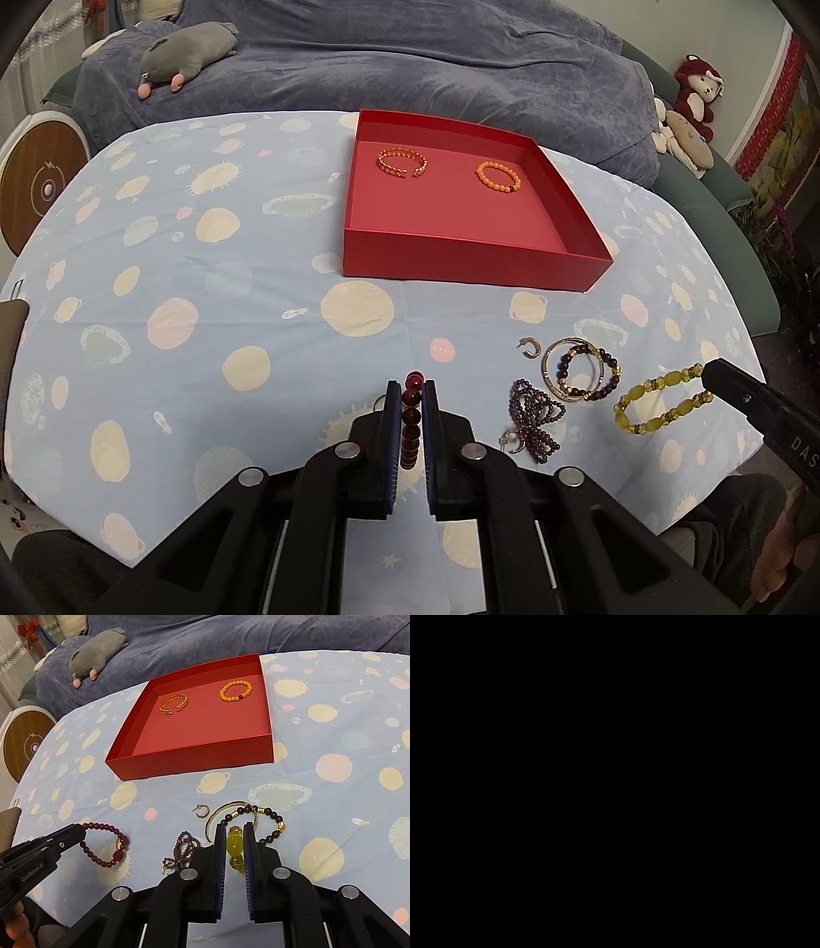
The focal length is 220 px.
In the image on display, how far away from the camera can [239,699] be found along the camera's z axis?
37.0 cm

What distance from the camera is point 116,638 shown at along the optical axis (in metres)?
1.082

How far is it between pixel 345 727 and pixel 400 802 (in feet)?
0.448

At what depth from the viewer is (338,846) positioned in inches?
7.30

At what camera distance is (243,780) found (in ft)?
0.891

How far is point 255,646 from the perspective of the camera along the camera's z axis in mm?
767

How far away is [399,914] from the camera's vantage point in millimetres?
118

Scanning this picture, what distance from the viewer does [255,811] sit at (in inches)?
9.44

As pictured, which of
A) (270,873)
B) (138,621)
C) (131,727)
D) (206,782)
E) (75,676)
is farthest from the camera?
(138,621)

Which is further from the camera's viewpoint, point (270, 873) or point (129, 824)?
point (129, 824)

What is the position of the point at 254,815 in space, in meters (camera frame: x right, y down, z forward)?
(0.054, 0.038, 0.239)

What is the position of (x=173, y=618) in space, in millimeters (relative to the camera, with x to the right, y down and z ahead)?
(-224, -969, 1057)

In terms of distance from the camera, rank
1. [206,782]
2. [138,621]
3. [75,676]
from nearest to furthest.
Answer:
[206,782]
[75,676]
[138,621]

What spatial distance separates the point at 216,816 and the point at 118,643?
133.3 centimetres

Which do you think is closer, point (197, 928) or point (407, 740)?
point (197, 928)

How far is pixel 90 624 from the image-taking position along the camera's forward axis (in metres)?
1.243

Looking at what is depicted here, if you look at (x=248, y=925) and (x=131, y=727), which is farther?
(x=131, y=727)

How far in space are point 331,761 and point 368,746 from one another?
6.3cm

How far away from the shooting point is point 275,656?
436mm

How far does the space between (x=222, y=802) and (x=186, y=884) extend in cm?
19.3

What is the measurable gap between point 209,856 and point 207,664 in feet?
1.334

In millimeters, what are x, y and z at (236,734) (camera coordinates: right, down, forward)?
(46, -70, 322)

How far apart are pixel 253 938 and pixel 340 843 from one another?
5.04 inches
